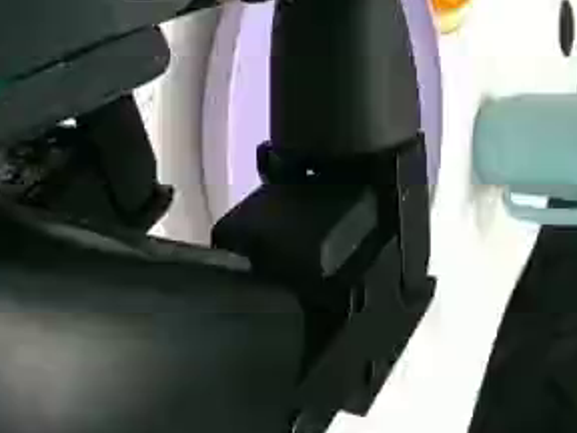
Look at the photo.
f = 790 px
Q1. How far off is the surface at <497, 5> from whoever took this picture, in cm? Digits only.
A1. 56.7

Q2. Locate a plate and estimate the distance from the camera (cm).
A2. <253, 69>, 30.4 centimetres

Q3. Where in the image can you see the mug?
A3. <555, 151>

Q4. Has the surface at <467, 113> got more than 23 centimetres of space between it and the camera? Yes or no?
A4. yes

